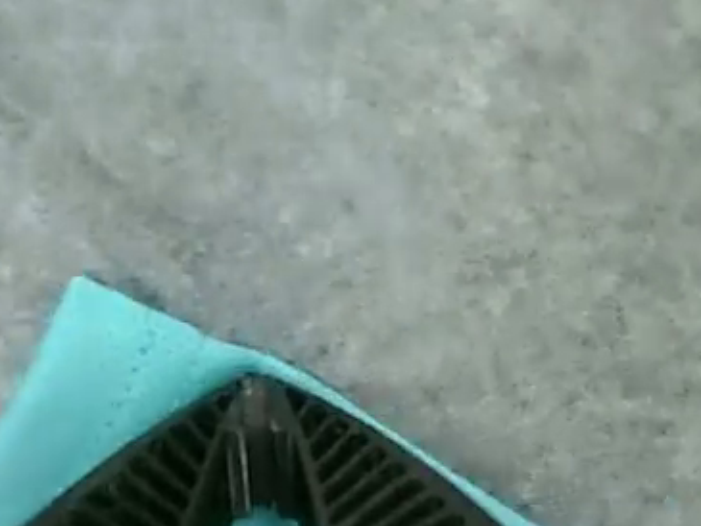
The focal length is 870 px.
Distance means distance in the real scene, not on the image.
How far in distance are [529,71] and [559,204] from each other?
0.02m

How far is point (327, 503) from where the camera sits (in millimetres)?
100

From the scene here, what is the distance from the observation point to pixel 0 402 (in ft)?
0.37

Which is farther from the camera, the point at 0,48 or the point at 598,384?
the point at 598,384

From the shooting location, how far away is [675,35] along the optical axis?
12.6 cm

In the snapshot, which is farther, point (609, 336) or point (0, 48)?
point (609, 336)

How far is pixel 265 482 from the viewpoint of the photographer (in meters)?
0.12

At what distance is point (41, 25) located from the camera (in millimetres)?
108

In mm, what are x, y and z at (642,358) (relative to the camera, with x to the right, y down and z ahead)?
(42, 14, 131)

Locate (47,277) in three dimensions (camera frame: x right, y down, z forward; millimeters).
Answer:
(-39, 2, 112)

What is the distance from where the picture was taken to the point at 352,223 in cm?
11.9

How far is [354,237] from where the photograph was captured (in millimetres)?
119

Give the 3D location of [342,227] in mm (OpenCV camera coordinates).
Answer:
(-1, -5, 119)

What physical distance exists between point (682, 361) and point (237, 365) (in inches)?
2.58

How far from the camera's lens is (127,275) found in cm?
11.4

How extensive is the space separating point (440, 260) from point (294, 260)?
2.0 centimetres

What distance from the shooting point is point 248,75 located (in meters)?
0.11

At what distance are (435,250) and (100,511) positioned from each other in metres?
0.06

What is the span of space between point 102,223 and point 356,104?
0.121 feet

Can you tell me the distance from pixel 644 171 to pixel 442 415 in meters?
0.04
